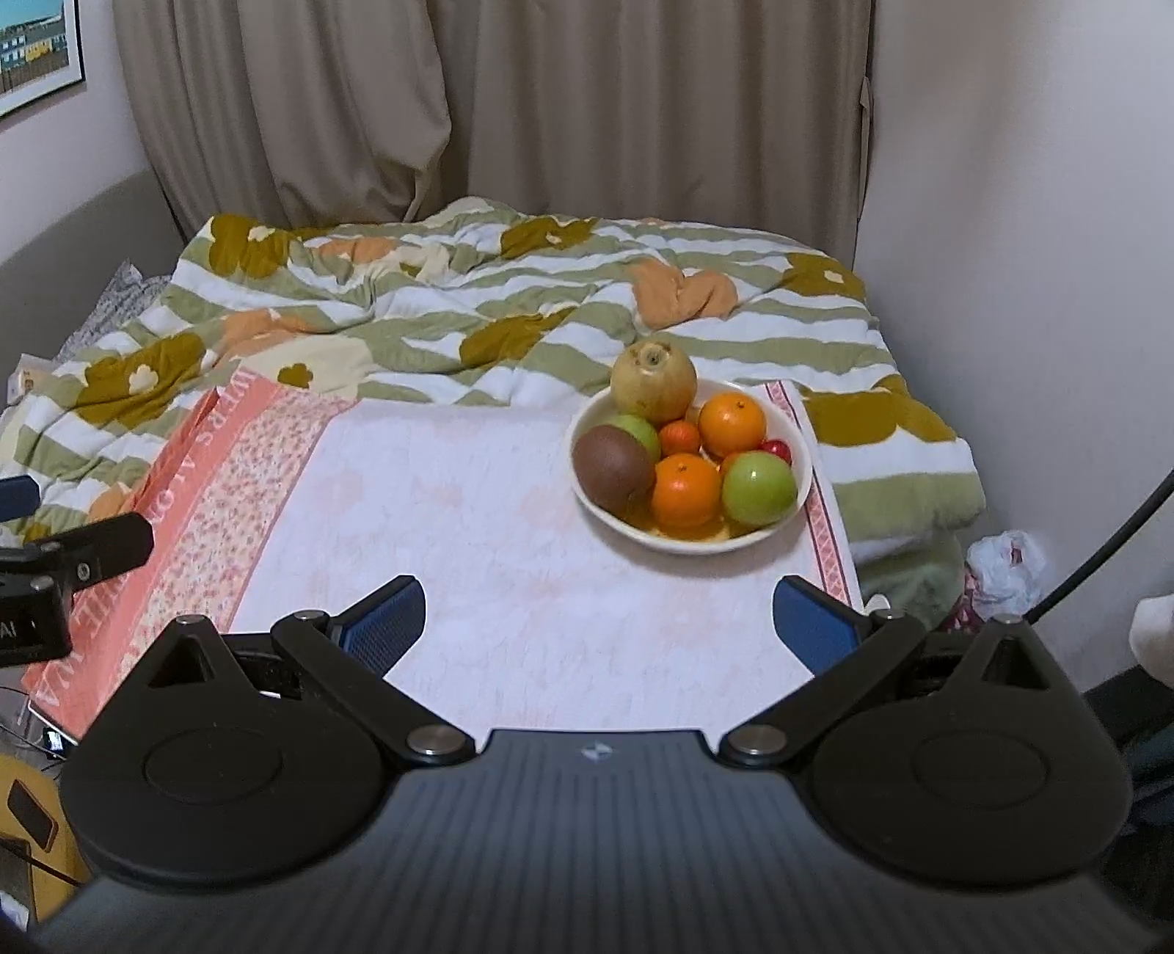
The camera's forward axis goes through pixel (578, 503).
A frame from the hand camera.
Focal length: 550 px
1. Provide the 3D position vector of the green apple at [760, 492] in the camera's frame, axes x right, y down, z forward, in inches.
(4.4, 1.1, 14.2)
